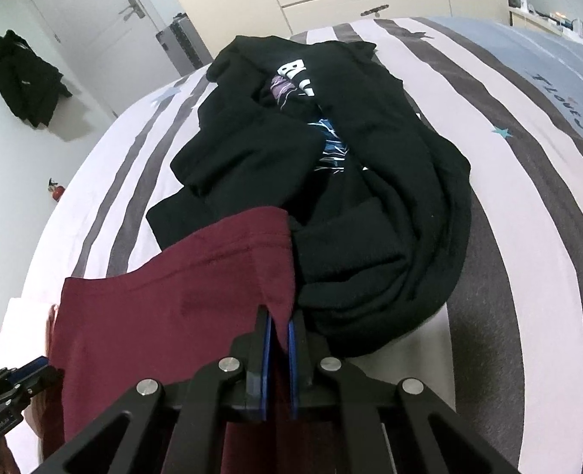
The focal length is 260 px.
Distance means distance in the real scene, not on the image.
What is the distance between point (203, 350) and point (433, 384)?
0.404 ft

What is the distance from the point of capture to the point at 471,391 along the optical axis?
91mm

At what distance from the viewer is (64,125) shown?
1.292 m

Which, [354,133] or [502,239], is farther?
[354,133]

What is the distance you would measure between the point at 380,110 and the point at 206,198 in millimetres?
162

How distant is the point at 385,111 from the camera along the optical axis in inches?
7.46

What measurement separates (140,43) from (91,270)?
6.240 ft

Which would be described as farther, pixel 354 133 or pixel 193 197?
pixel 193 197

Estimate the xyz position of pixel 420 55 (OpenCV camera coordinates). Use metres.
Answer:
(0.185, -0.255, 0.276)

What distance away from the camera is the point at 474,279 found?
0.121m

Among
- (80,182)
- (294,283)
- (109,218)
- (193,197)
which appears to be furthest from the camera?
(80,182)

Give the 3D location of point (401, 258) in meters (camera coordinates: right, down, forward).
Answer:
(0.051, 0.010, 0.116)

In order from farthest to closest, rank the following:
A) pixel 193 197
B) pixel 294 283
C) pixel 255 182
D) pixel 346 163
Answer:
pixel 193 197, pixel 346 163, pixel 255 182, pixel 294 283

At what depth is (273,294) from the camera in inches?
4.30

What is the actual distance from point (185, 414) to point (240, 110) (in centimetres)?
22.5

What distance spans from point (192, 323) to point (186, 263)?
35 mm

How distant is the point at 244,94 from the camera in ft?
0.785

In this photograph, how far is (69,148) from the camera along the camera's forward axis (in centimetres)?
136.0

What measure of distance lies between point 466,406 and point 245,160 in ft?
0.667

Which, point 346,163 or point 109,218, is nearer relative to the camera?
point 346,163

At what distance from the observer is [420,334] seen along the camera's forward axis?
0.119 m

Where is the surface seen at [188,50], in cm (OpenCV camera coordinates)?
(-52.2, -98.2, 105.3)

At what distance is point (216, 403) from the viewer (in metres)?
0.059
